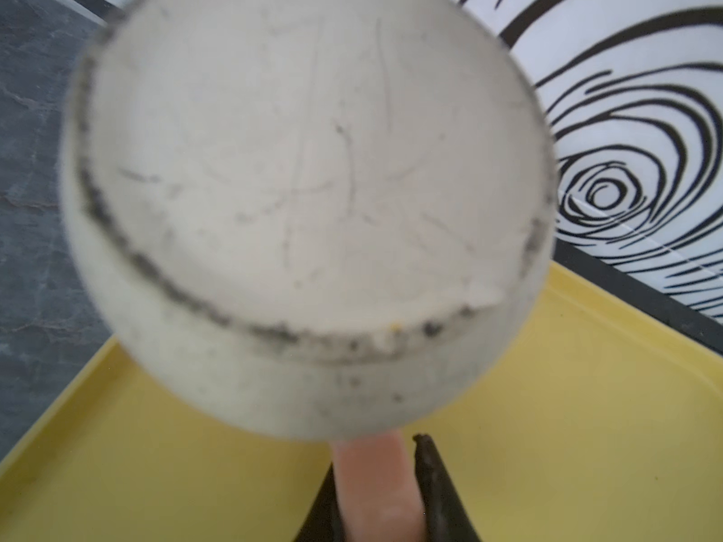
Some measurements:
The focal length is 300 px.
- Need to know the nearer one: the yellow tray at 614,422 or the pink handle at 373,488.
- The pink handle.
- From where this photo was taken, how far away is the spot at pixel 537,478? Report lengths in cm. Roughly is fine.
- 12cm.
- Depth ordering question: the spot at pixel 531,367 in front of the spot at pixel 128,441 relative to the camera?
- No.
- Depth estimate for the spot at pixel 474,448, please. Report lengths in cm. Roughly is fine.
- 12cm.
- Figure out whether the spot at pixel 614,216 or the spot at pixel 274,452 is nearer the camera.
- The spot at pixel 274,452.
